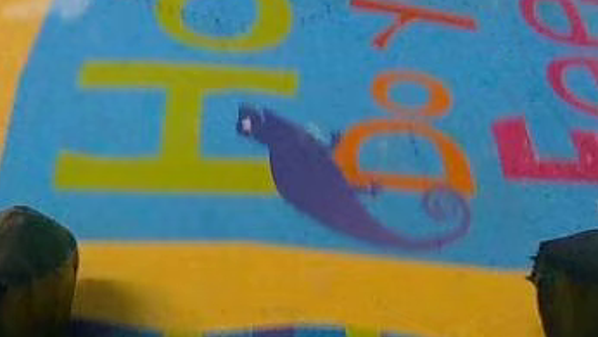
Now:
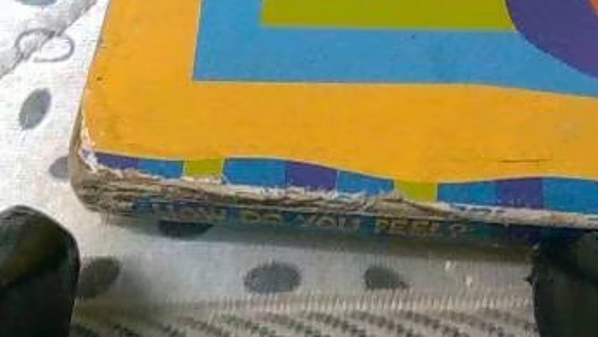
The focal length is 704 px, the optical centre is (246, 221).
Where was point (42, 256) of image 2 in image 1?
on the gripper
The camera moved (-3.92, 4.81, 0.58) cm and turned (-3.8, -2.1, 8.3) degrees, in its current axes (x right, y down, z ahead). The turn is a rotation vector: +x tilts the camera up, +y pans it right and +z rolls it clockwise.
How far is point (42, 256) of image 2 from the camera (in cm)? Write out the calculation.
Same point in image 1: it moves with the camera, so can't triangulate
Depth ≈ 8.4 cm
